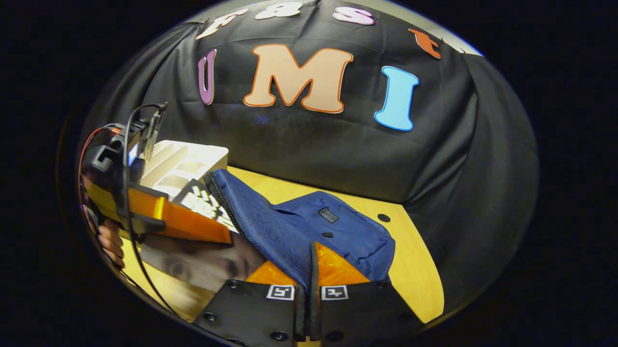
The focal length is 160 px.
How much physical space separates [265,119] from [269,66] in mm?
246

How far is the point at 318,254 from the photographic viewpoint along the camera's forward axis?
0.115 m

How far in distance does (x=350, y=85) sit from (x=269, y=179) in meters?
0.540

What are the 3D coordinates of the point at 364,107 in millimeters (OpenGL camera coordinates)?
(202, 292, -487)

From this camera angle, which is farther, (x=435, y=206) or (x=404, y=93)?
(x=435, y=206)

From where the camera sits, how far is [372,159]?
22.79 inches

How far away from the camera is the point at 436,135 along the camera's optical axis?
48.1cm

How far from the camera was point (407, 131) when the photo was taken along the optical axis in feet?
1.652

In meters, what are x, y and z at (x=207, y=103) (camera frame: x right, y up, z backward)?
(-0.461, 0.386, -0.514)

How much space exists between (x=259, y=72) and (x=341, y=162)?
0.521m

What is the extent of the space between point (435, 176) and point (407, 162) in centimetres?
20.0

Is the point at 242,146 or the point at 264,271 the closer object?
the point at 264,271

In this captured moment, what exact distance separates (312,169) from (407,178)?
430 millimetres

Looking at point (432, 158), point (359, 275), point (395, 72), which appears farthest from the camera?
point (432, 158)

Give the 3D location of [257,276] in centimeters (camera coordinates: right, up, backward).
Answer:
(-3.4, -7.2, -7.7)

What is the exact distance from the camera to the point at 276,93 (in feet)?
1.598

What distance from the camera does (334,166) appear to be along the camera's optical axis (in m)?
0.614

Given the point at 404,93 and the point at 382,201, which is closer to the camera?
the point at 404,93

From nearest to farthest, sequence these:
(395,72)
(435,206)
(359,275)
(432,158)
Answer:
(359,275) < (395,72) < (432,158) < (435,206)

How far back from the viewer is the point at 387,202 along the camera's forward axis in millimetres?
662

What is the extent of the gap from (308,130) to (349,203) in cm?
36.0

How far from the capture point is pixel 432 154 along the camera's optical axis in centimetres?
52.3

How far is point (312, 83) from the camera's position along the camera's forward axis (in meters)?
0.454
